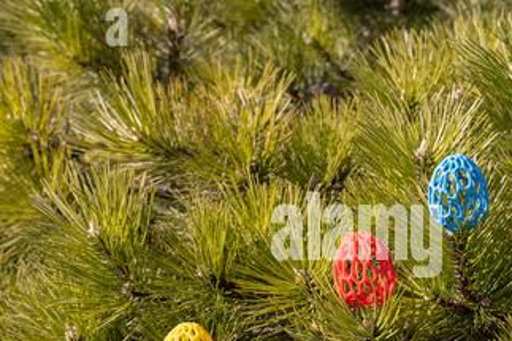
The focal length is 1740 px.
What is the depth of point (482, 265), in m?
1.412
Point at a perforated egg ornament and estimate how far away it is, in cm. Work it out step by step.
Pixel: (457, 194)
Edges: (457, 156), (458, 230)
Size in pixels = √((458 − 457)² + (230 − 156)²) = 74 px
True size ≈ 5.8 cm
Depth = focal length × true size ÷ size in pixels = 1740 × 5.8 ÷ 74 = 136.4 cm
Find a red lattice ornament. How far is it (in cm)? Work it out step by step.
Pixel: (363, 270)
Edges: (355, 233), (371, 303)
Size in pixels = √((371 − 355)² + (303 − 233)²) = 72 px
True size ≈ 5.6 cm
Depth = focal length × true size ÷ size in pixels = 1740 × 5.6 ÷ 72 = 135.3 cm
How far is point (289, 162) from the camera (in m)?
1.622
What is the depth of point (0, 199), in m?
1.709
